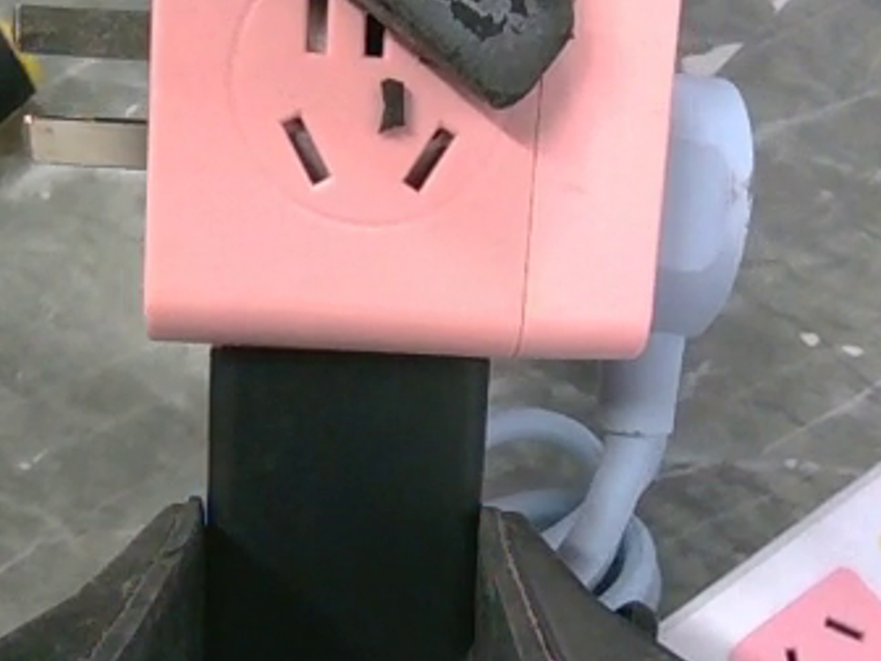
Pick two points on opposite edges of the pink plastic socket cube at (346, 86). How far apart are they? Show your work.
Physical size ≈ 5.8 cm
Edge pixels: (154, 79), (670, 100)
Size in the image = √((670 - 154)² + (100 - 79)²) = 516 px
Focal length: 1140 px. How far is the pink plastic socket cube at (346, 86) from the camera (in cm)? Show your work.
Depth = focal length × physical size / size in the image = 1140 × 5.8 / 516 = 12.8 cm
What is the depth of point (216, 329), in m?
0.129
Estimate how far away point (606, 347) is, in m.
0.133
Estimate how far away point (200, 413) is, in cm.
27.4
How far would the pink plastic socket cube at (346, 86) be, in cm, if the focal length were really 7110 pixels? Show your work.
Depth = focal length × physical size / size in the image = 7110 × 5.8 / 516 = 79.9 cm
